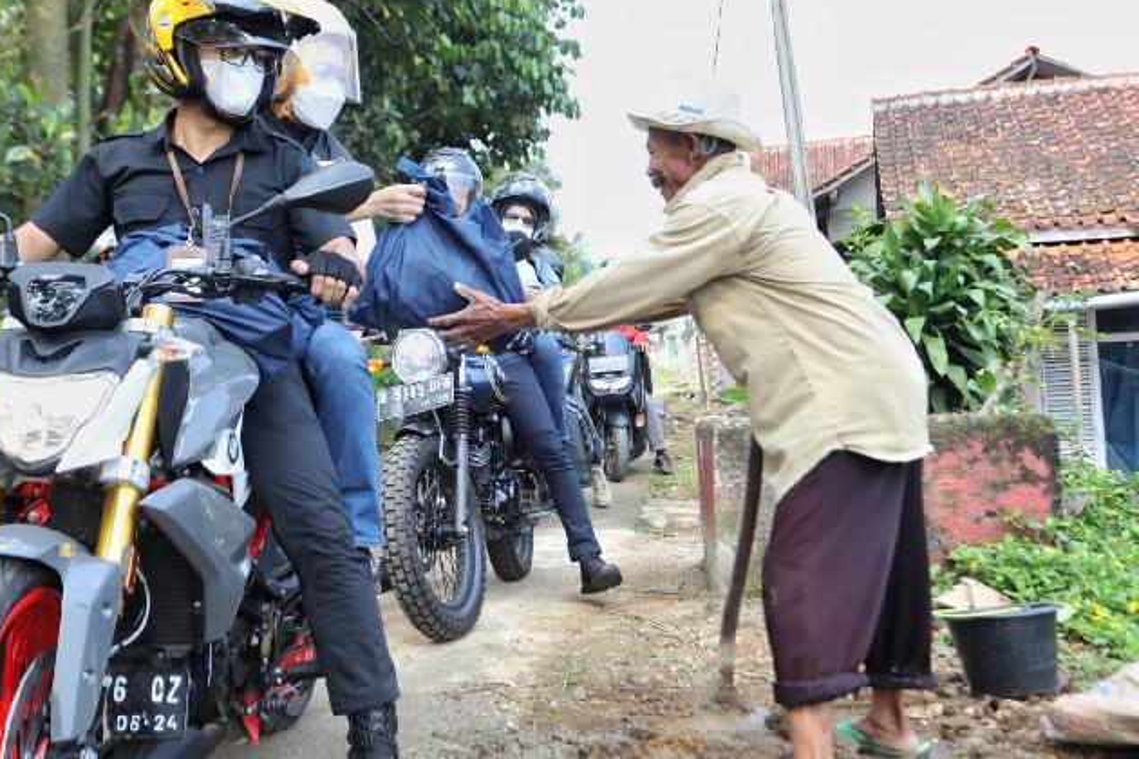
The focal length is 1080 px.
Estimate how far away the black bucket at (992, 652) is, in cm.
318.9
